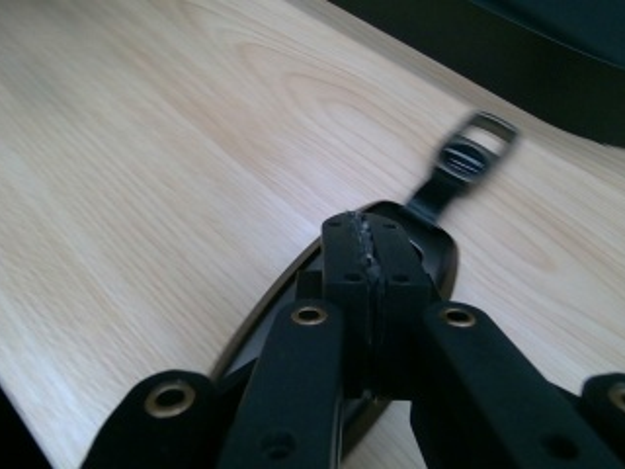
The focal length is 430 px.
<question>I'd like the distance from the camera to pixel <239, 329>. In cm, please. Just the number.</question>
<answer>11.3</answer>
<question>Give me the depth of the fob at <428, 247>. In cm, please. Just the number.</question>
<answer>11.6</answer>
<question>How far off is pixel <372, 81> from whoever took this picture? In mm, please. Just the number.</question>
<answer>179</answer>
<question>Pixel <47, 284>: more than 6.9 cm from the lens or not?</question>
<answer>Yep</answer>
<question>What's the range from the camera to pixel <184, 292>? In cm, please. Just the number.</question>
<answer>12.3</answer>
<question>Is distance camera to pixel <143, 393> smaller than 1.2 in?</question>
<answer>Nope</answer>
